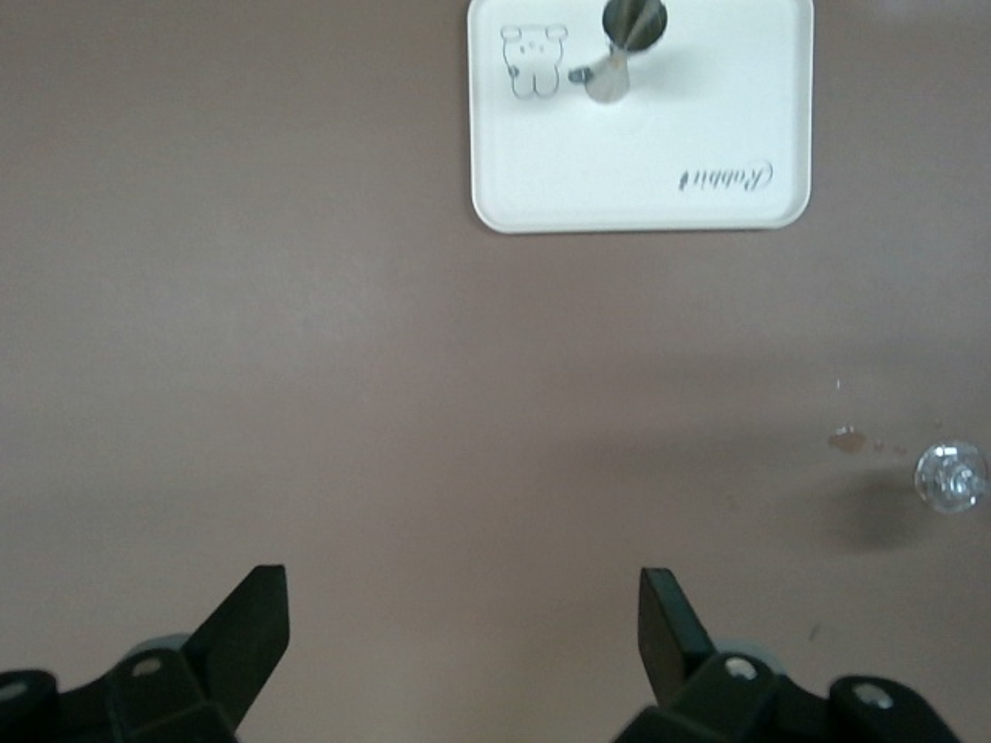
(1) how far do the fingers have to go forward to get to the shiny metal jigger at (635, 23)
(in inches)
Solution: 11.8 in.
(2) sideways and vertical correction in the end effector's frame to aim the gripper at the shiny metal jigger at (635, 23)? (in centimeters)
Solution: Move the gripper 10.9 cm to the right and 29.7 cm up.
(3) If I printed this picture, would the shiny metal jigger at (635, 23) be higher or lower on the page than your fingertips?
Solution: The shiny metal jigger at (635, 23) is higher in the picture.
